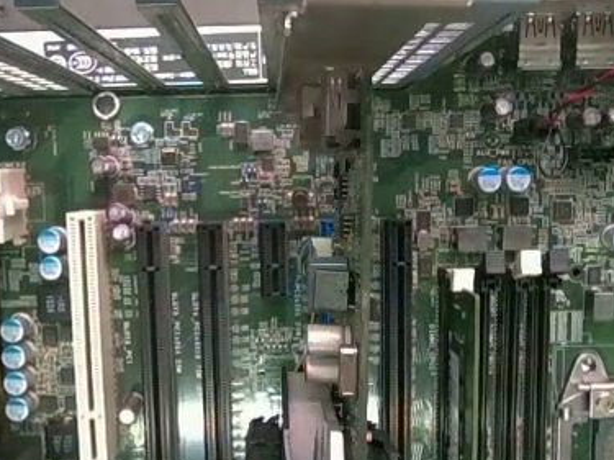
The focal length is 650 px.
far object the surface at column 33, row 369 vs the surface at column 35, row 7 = the surface at column 33, row 369
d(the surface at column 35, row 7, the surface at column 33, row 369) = 0.15 metres
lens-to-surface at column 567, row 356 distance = 0.23 metres
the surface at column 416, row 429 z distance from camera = 0.22 metres
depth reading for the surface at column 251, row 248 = 0.22 metres
